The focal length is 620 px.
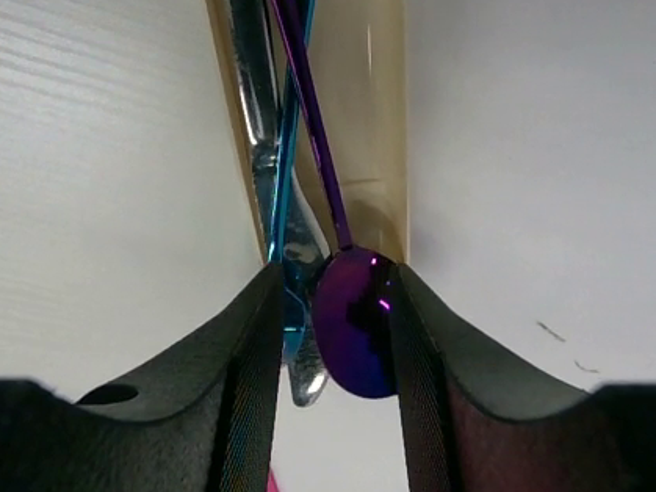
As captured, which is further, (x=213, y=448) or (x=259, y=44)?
(x=259, y=44)

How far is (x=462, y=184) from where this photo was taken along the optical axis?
21.5 cm

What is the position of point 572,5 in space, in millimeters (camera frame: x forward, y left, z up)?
(175, -72, 71)

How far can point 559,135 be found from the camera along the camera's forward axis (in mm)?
206

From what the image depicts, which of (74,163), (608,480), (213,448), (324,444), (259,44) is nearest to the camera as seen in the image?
(608,480)

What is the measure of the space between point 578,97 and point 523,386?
146 millimetres

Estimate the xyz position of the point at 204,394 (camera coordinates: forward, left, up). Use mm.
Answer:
(76, 15, -18)

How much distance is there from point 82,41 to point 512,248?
16.8cm

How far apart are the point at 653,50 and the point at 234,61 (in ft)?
0.433

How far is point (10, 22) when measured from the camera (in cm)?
16.0

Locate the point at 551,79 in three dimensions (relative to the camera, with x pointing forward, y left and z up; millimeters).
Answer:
(191, -71, 53)

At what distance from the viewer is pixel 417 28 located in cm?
17.4

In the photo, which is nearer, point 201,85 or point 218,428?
point 218,428

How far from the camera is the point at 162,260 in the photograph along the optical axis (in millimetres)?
222

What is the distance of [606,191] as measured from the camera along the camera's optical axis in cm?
22.6

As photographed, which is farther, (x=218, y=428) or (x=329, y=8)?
(x=329, y=8)

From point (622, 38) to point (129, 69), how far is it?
0.489ft

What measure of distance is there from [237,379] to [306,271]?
116 mm

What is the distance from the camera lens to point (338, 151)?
0.193m

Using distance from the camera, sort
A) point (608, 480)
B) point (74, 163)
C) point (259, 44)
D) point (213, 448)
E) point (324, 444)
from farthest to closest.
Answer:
point (324, 444) → point (74, 163) → point (259, 44) → point (213, 448) → point (608, 480)

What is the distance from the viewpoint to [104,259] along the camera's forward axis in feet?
0.717

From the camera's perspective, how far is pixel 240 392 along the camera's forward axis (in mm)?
80

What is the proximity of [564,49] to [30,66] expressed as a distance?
6.17 inches
